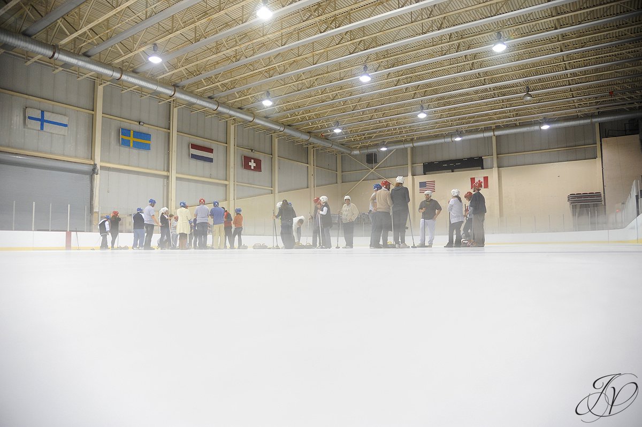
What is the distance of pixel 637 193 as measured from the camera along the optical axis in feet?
35.8

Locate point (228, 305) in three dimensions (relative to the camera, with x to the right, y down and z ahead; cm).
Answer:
(-24, 24, 106)

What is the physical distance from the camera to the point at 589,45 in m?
14.4

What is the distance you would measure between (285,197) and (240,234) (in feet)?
37.4

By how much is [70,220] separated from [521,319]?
1512 centimetres

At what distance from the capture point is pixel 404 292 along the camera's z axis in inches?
51.5

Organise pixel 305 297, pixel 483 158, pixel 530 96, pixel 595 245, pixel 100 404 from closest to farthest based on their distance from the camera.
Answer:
pixel 100 404, pixel 305 297, pixel 595 245, pixel 530 96, pixel 483 158

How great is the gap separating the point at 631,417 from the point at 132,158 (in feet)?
62.4

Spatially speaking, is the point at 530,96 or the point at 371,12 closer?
the point at 371,12

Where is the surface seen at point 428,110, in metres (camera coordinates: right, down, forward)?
(5.37, -5.13, 20.39)

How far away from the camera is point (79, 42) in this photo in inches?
569

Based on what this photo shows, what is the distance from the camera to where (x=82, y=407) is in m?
0.47

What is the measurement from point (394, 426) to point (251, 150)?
2305cm

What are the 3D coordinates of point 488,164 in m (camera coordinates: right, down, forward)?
(10.30, -3.01, 25.20)

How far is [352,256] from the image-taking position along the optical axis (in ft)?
15.3

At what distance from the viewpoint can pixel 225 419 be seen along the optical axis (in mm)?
440

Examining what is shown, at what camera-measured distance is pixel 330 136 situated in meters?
25.9

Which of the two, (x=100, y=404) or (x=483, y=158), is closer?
(x=100, y=404)

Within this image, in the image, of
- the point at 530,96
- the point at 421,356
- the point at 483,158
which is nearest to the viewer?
the point at 421,356

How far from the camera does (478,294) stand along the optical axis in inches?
48.8

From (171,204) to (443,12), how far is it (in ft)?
44.1

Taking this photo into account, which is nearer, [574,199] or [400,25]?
[400,25]

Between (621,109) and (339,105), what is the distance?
14.7 metres
